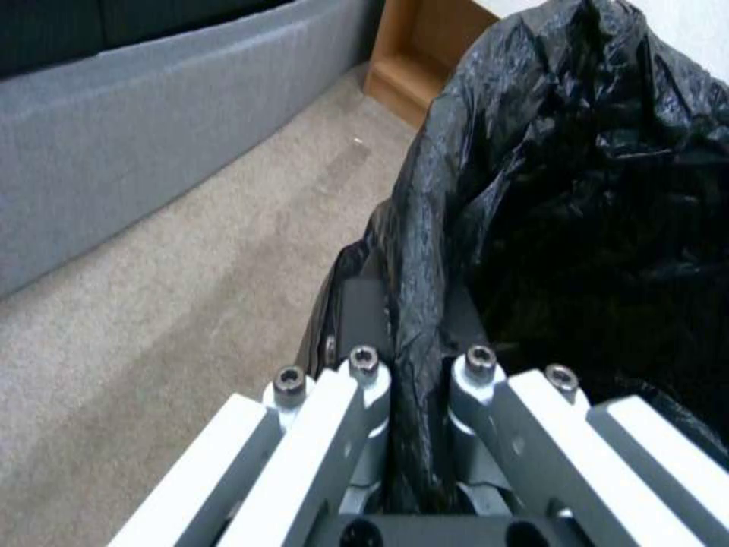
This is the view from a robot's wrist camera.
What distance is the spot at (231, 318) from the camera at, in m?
0.52 m
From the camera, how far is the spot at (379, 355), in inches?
4 in
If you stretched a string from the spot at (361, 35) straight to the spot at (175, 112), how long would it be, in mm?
636 mm
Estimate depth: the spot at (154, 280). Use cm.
51 cm
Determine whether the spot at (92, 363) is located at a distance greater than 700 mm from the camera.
no
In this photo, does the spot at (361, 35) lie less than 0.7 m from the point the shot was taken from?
no
